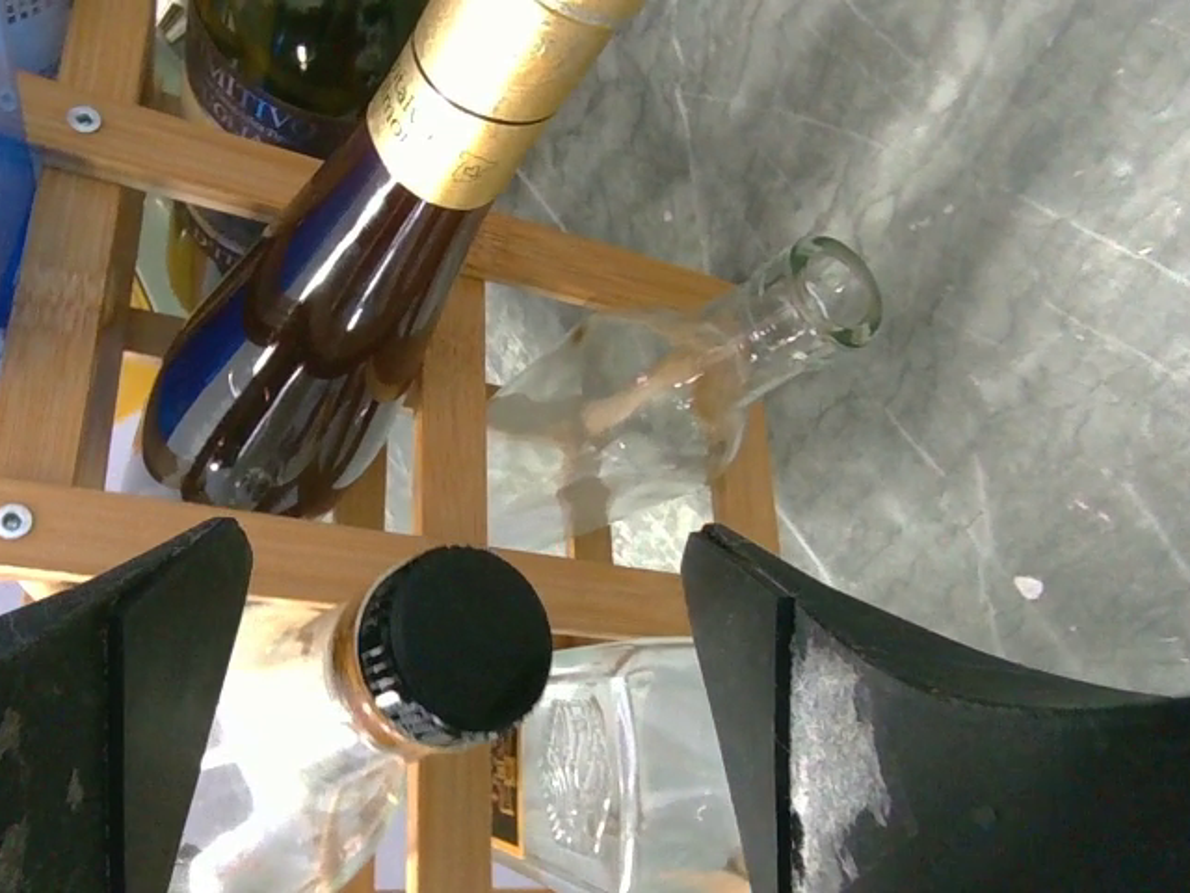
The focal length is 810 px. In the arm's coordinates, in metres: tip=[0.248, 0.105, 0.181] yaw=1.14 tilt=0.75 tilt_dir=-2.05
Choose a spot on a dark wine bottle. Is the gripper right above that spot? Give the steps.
Dark wine bottle: at (292, 361)
Where the gripper would land: (752, 299)
Error right in the picture ≈ -0.081 m
Error up in the picture ≈ -0.017 m
Picture right, in the arm's axes = (cos(yaw), sin(yaw)) = (cos(1.14), sin(1.14)) = (0.418, 0.909)
Picture up, in the arm's axes = (-sin(yaw), cos(yaw)) = (-0.909, 0.418)
Move = error right × picture right + error up × picture up = -0.081 × (0.418, 0.909) + (-0.017) × (-0.909, 0.418) = (-0.018, -0.081) m
Goal = tip + move = (0.248, 0.105) + (-0.018, -0.081) = (0.230, 0.024) m
Length of the move = √((-0.018)² + (-0.081)²) = 0.083 m
Lined up (within 0.02 m)? 0.083 ≥ 0.02, so no
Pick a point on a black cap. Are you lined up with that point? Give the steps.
Black cap: at (450, 631)
Where the gripper would land: (752, 299)
Error right in the picture ≈ 0.019 m, ignoring height (the point only appears left of the landing spot because of the viewpoint)
Error up in the picture ≈ 0.020 m, ignoring height (the point only appears below the landing spot because of the viewpoint)
Picture right, in the arm's axes = (cos(yaw), sin(yaw)) = (cos(1.14), sin(1.14)) = (0.418, 0.909)
Picture up, in the arm's axes = (-sin(yaw), cos(yaw)) = (-0.909, 0.418)
Move = error right × picture right + error up × picture up = 0.019 × (0.418, 0.909) + 0.020 × (-0.909, 0.418) = (-0.010, 0.026) m
Goal = tip + move = (0.248, 0.105) + (-0.010, 0.026) = (0.238, 0.131) m
Length of the move = √((-0.010)² + 0.026²) = 0.028 m
Lined up (within 0.02 m)? 0.028 ≥ 0.02, so no
